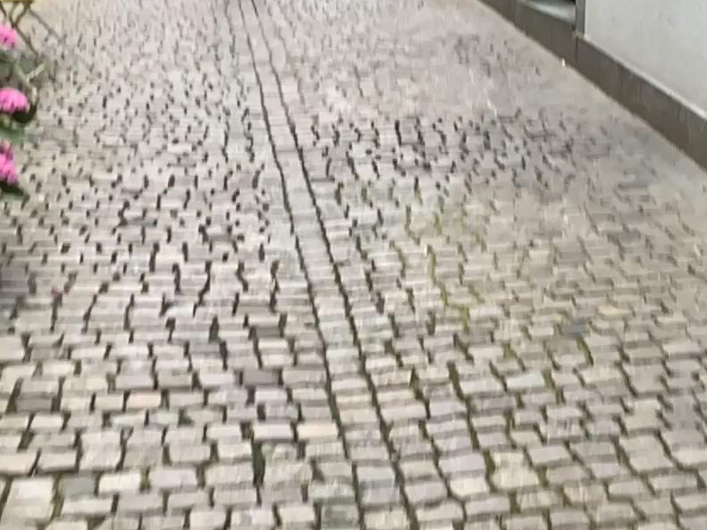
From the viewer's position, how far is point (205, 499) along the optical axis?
299cm

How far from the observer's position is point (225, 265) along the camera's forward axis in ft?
14.6

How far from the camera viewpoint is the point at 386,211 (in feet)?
16.2

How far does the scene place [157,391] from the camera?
11.5ft

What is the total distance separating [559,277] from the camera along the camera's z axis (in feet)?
13.9

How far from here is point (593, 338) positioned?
3.76 metres

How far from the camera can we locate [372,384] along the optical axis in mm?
3545
